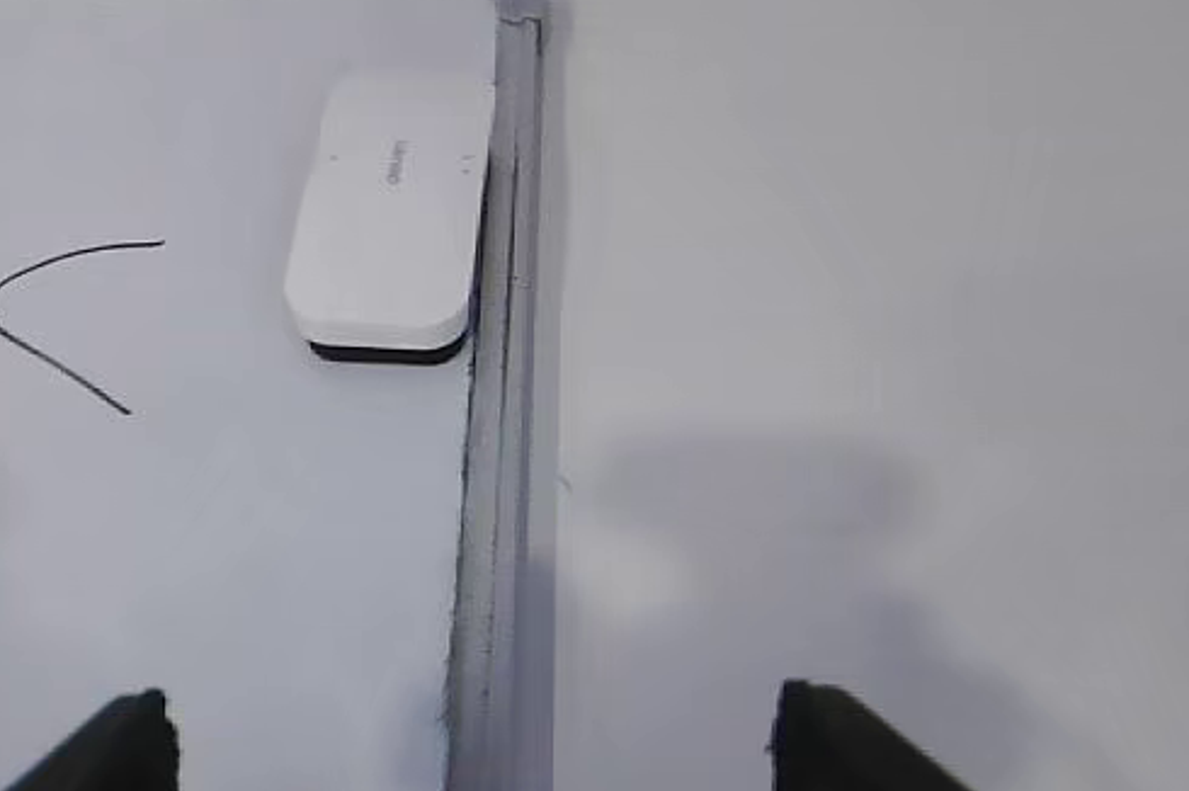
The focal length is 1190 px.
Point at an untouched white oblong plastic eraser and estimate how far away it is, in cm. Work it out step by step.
Pixel: (382, 265)
Opposite edges: (302, 203), (480, 226)
Span in the image = sqrt((480 - 302)**2 + (226 - 203)**2) = 179 px
True span ~ 6.4 cm
Depth = focal length * true span / span in the image = 1190 * 6.4 / 179 = 42.5 cm
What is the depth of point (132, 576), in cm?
36.3
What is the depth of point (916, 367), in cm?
41.3
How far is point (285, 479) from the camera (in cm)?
38.0
